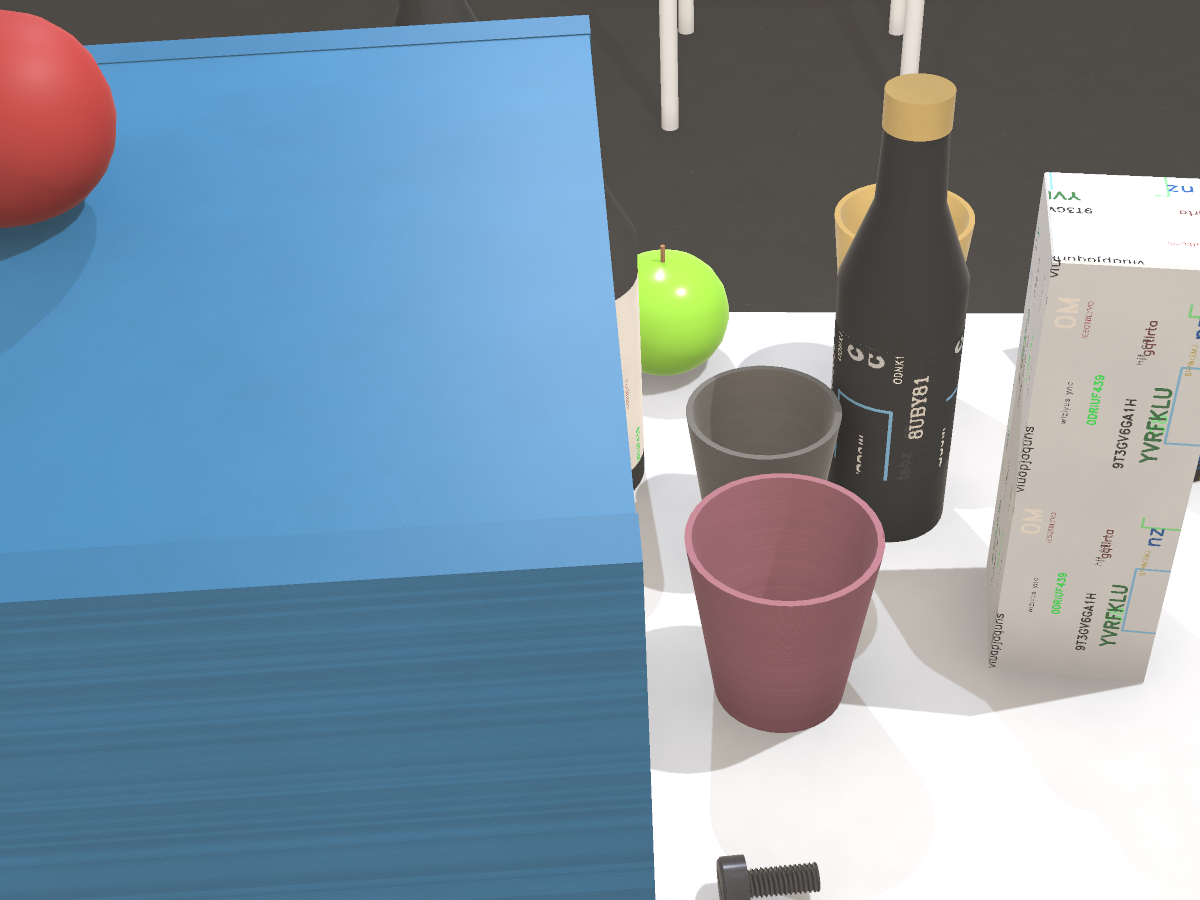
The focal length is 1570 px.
distance from camera to the cup near <782, 560> (inches): 28.0
measured distance the cup near <782, 560> to the box near <1098, 428> (inches): 6.1
point-to-point distance pixel <884, 327>–the bottle near <902, 319> (inches): 0.4
pixel <1185, 545> to pixel <1101, 538> straight line (inches): 5.6
depth at the bottle near <902, 319> (inches): 27.7
